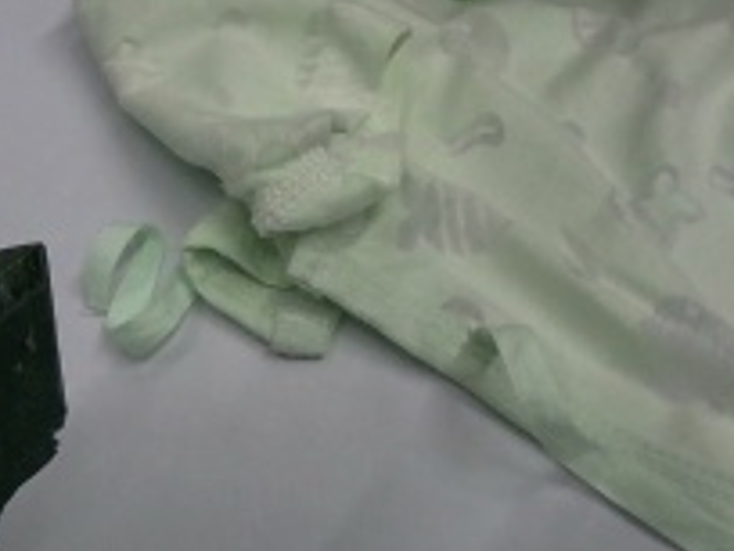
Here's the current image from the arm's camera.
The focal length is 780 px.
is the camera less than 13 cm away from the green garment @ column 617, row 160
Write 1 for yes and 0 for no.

0

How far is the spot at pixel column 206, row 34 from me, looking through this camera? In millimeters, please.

201 mm.

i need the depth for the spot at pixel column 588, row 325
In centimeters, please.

17 cm.

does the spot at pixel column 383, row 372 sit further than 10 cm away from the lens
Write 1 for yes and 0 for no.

1

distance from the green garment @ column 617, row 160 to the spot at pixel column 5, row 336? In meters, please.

0.16 m.

